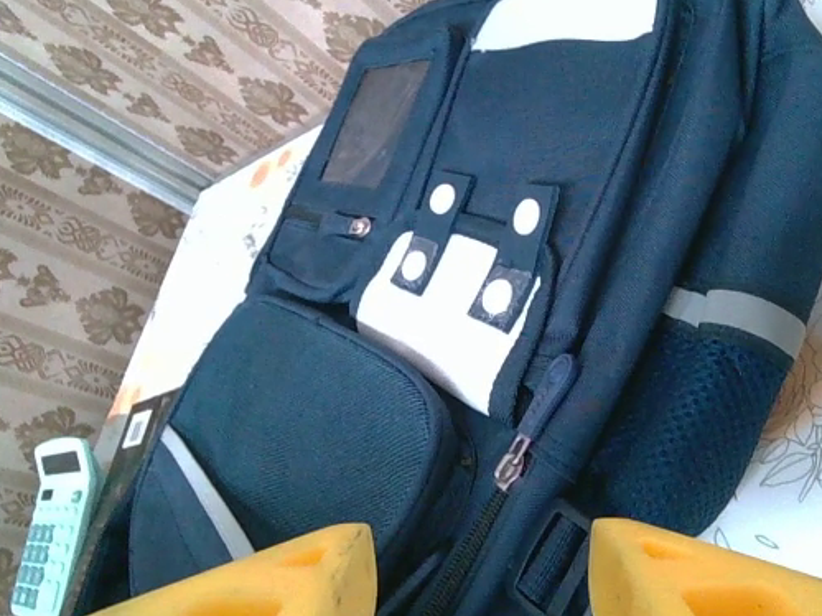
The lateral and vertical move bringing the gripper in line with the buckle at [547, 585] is 2.1 centimetres to the right and 8.7 centimetres down.
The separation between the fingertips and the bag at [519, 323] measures 14.4 centimetres.
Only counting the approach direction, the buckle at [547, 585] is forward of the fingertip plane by 7.0 centimetres.
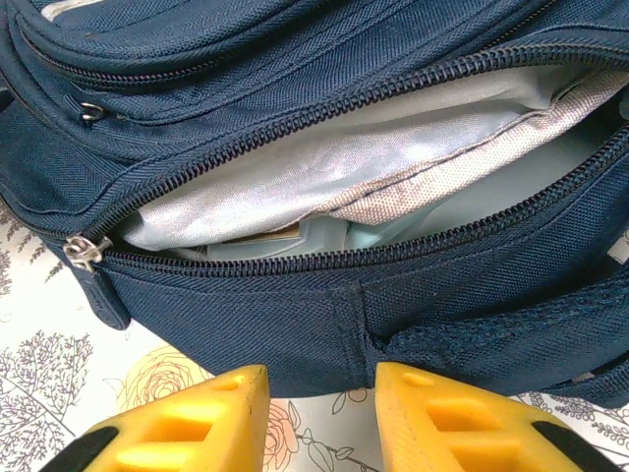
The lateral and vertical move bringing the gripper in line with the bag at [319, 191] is 0.0 centimetres to the left and 4.0 centimetres up.
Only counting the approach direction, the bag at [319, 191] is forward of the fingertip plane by 2.6 centimetres.
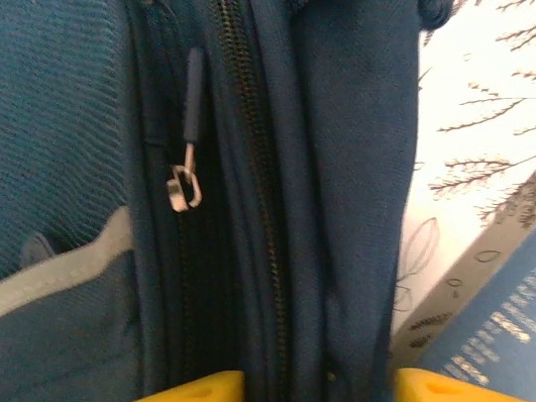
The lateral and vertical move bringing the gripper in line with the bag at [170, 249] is 3.7 centimetres to the left and 2.9 centimetres up.
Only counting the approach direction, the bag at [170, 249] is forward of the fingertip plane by 1.6 centimetres.
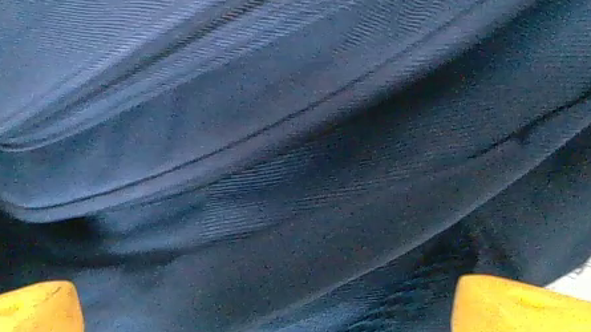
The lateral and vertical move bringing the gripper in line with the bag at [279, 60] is 0.3 centimetres to the right and 3.0 centimetres up.
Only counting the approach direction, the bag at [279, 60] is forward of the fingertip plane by 4.5 centimetres.
